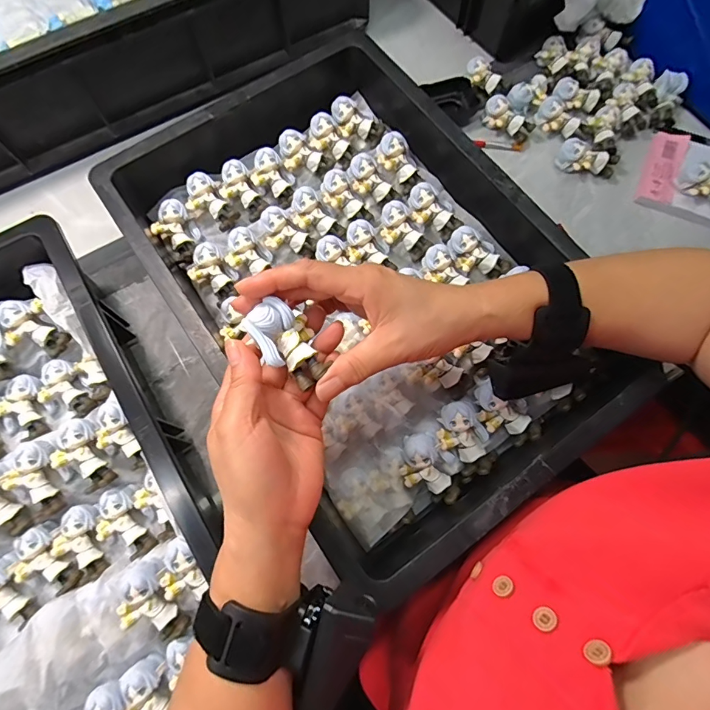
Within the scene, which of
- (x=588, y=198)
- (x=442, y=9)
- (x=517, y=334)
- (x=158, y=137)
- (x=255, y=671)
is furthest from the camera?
(x=442, y=9)

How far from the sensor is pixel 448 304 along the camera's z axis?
267 millimetres

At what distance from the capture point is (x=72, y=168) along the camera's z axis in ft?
1.61

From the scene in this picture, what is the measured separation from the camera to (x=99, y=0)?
1.594ft

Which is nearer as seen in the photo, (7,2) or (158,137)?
(158,137)

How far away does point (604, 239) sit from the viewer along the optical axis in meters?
0.45

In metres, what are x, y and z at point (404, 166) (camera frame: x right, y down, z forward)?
(0.050, -0.191, 0.427)

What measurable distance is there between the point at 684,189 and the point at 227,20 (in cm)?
51.0

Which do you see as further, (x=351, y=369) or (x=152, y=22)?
(x=152, y=22)

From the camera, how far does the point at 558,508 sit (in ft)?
0.81

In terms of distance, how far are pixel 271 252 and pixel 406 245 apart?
13.6 cm

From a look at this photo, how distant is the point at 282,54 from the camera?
51.4 centimetres

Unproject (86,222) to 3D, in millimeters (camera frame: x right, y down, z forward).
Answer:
(-295, -145, 463)

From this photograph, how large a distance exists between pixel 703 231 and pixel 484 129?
0.25 meters

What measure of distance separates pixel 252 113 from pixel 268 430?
36.3 centimetres

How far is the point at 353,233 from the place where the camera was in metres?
0.40

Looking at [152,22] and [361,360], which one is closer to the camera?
[361,360]

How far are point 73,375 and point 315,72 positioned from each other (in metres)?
0.39

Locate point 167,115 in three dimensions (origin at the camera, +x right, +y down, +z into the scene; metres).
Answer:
(-0.221, -0.282, 0.496)

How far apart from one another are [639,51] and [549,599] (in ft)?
1.88

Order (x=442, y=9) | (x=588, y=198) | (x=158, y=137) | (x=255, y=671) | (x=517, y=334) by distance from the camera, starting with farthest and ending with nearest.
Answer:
(x=442, y=9) → (x=588, y=198) → (x=158, y=137) → (x=517, y=334) → (x=255, y=671)

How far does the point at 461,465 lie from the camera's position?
0.36m

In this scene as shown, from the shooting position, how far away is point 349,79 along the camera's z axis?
0.45 meters
